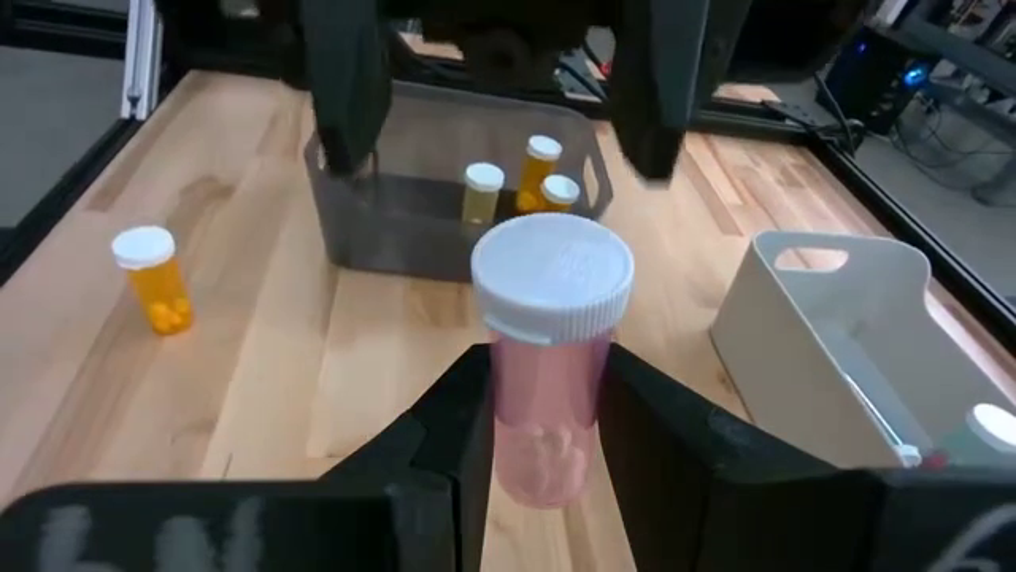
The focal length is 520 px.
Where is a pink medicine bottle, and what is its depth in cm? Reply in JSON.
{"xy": [551, 262], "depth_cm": 8.8}
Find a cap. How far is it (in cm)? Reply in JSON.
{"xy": [484, 175], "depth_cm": 35.6}
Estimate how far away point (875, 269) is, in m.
0.360
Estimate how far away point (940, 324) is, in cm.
32.9
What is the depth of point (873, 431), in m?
0.231
